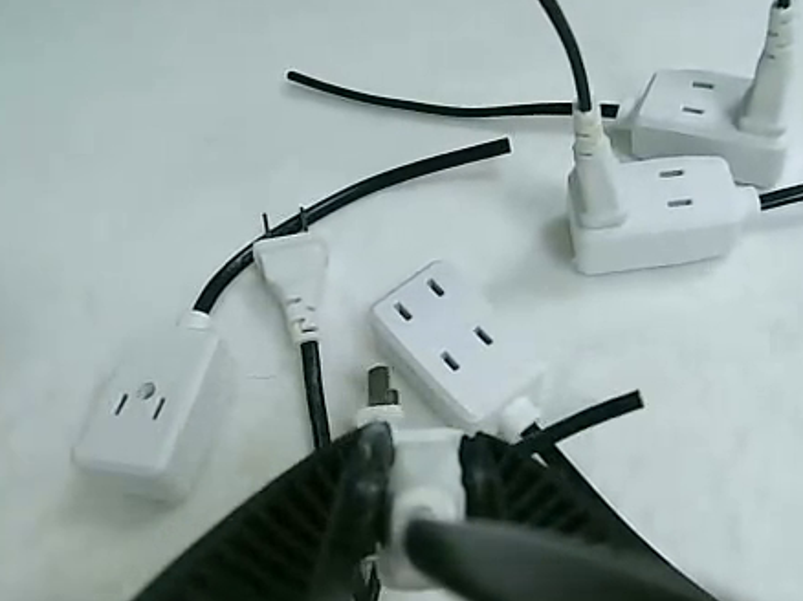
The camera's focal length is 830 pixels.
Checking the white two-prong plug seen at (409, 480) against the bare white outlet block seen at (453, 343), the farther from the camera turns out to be the bare white outlet block.
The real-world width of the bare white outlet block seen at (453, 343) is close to 3.0 cm.
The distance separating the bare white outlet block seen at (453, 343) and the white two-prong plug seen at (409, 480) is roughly 11.4 cm.
